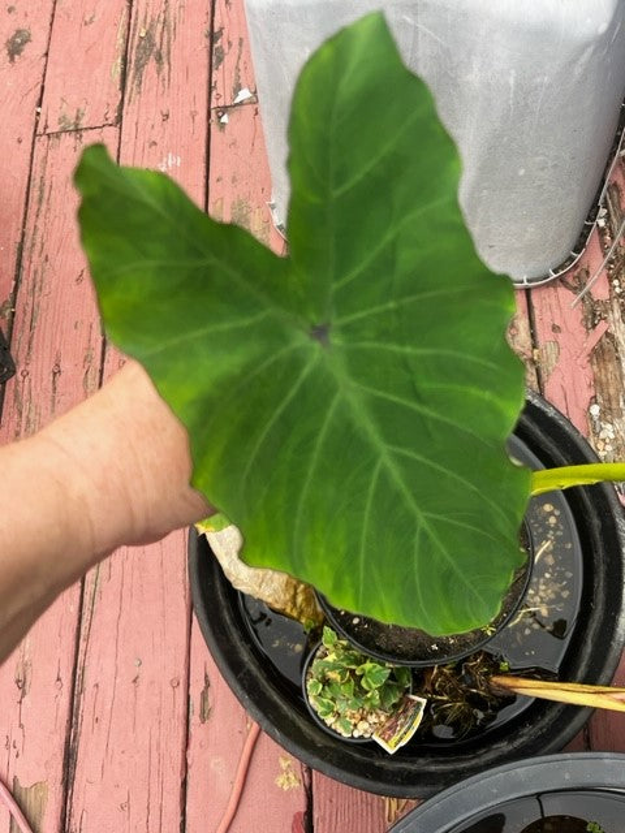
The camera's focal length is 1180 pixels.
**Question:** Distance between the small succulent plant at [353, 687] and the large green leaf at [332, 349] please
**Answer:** 45.3 centimeters

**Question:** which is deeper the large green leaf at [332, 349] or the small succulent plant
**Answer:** the small succulent plant

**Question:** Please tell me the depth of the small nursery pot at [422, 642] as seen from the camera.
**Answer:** 112.3 centimeters

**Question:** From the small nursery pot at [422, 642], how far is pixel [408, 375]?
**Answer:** 40.7 centimeters

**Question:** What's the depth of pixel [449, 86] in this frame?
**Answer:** 121.2 centimeters

